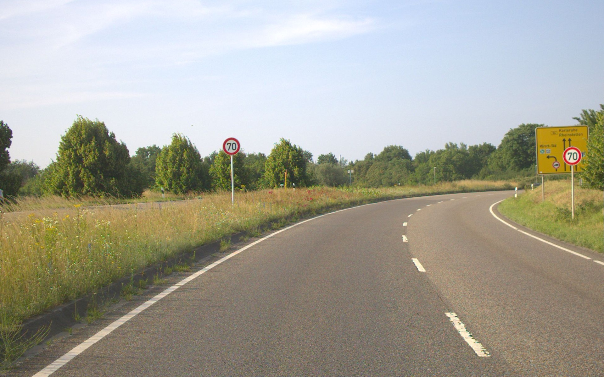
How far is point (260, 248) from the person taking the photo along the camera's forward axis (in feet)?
78.0

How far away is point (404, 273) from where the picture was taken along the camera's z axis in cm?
1811

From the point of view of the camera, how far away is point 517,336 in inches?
430

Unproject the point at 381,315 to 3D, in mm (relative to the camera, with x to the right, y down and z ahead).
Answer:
(947, 1507, 12516)

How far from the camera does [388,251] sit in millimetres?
23300

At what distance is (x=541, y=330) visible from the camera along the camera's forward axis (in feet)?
37.4

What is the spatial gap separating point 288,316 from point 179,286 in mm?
3745

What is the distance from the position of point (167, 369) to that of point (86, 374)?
66 centimetres

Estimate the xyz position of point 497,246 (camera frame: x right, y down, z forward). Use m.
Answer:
(4.68, 1.46, 25.48)

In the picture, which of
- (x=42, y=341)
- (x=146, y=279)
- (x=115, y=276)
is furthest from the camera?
(x=146, y=279)

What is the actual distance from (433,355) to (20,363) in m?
3.58

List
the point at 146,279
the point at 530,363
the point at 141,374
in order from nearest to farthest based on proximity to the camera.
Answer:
the point at 141,374 < the point at 530,363 < the point at 146,279

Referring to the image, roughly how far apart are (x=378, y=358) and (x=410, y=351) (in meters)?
0.53

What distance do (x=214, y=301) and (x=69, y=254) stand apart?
2469 mm

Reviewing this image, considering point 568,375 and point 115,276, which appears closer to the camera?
point 568,375

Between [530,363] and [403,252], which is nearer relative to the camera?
[530,363]

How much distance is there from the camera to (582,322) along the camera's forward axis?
12.1 m

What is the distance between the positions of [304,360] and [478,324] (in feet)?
9.90

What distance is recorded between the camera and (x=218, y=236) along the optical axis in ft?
78.7

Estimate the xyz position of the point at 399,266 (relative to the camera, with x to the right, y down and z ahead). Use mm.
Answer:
(1806, 1467, 19516)

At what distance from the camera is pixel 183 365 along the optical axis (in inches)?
348

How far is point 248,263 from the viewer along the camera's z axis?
19826 millimetres

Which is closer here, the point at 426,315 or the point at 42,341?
the point at 42,341
